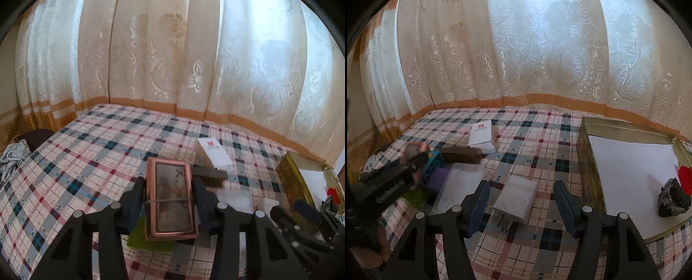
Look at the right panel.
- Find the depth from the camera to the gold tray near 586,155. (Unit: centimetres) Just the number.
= 15.2
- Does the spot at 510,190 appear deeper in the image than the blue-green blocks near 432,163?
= No
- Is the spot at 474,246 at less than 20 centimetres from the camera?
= Yes
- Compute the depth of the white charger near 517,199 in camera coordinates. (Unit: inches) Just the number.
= 5.3
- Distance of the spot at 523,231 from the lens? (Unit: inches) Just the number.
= 4.9
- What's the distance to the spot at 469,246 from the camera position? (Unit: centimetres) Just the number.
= 10.9
